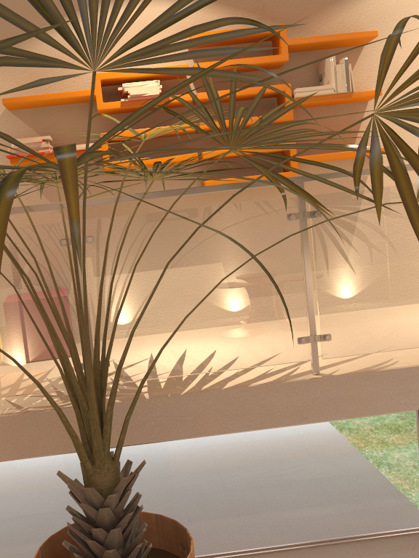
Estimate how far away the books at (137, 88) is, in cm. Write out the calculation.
Edge pixels: (118, 90), (162, 86)
Real size ≈ 27.4 cm
Size in pixels = sqrt((162 - 118)^2 + (90 - 86)^2) = 44 px
Focal length ≈ 650 px
Distance = focal length * real size / size in pixels = 650 * 27.4 / 44 = 404.8 cm
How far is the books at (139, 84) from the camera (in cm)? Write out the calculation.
Edge pixels: (121, 84), (160, 83)
Real size ≈ 24.1 cm
Size in pixels = sqrt((160 - 121)^2 + (84 - 83)^2) = 39 px
Distance = focal length * real size / size in pixels = 650 * 24.1 / 39 = 401.7 cm
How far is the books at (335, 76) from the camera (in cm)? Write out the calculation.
Edge pixels: (333, 55), (336, 93)
Real size ≈ 23.7 cm
Size in pixels = sqrt((336 - 333)^2 + (93 - 55)^2) = 38 px
Distance = focal length * real size / size in pixels = 650 * 23.7 / 38 = 405.4 cm
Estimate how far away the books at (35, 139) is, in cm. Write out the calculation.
Edge pixels: (18, 139), (52, 138)
Real size ≈ 21.1 cm
Size in pixels = sqrt((52 - 18)^2 + (139 - 138)^2) = 34 px
Distance = focal length * real size / size in pixels = 650 * 21.1 / 34 = 403.4 cm
